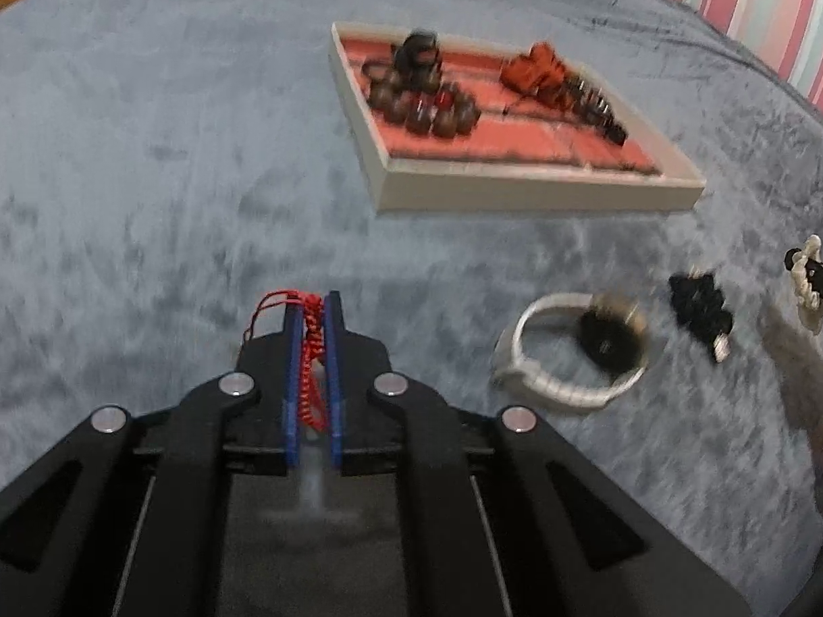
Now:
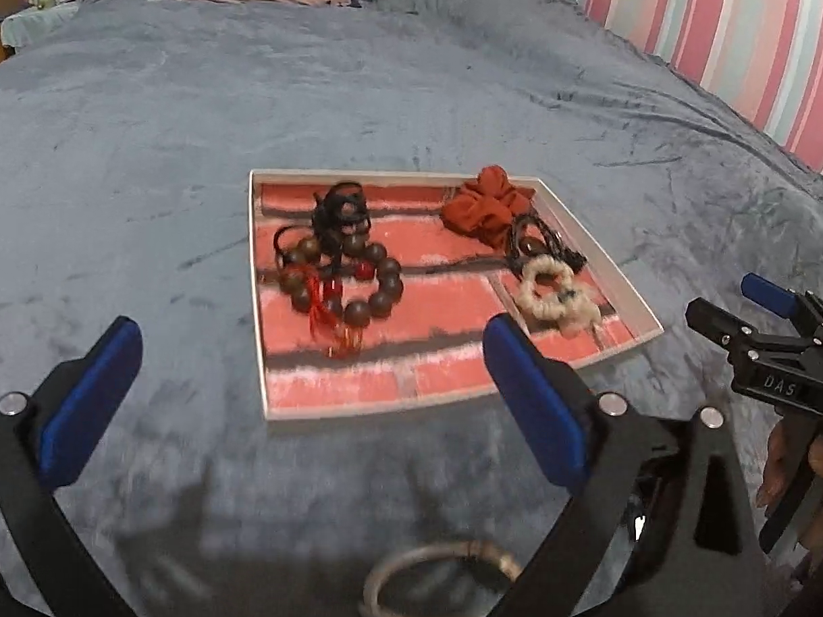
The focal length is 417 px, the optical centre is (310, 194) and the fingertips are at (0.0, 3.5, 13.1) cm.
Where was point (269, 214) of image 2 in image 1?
[351, 58]
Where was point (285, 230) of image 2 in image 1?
[370, 65]
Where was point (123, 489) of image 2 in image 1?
[228, 259]
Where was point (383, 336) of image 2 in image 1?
[468, 148]
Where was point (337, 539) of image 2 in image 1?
[459, 300]
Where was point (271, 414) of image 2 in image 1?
[391, 166]
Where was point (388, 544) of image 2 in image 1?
[506, 312]
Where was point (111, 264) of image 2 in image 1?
[201, 94]
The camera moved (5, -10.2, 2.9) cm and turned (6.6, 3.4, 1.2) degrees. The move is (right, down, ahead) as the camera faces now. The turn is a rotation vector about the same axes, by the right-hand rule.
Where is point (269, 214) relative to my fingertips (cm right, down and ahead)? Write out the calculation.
Match in image 1: (351, 58)
Lens distortion: small
Without the rotation = (351, 58) rotated by (-6.6, -3.4, -1.2) degrees = (323, 109)
Disparity in y = 109 - 214 = -105 px
Pixels from centre = 109 - 194 = -85 px
Depth = (focal length * move down - pixels from centre * move ahead) / disparity = (417 * (-10.2) - (-85) * 2.9) / (-105) = (-4253.4 - (-246.5)) / (-105) = -4006.9 / (-105) = 38.2 cm
Right of the camera = (x - centre x) * depth / focal length = (269 - 310) * 38.2 / 417 = -3.8 cm
Down from the camera = (y - centre y) * depth / focal length = (214 - 194) * 38.2 / 417 = 1.8 cm
From the fingertips = (right, down, depth) - fingertips = (-3.8, 1.8, 38.2) - (0.0, 3.5, 13.1) = (-3.8, -1.7, 25.1) cm
Would closing now pinch that exact spot? no
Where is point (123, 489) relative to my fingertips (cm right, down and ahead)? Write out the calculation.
Match in image 1: (228, 259)
Lens distortion: too large to triangulate
Estimated depth: about 16.7 cm
Right of the camera: about -10.2 cm
Down from the camera: about 16.0 cm
From the fingertips = (right, down, depth) - fingertips = (-10.2, 16.0, 16.7) - (0.0, 3.5, 13.1) = (-10.2, 12.5, 3.6) cm
Would closing now pinch that exact spot? no
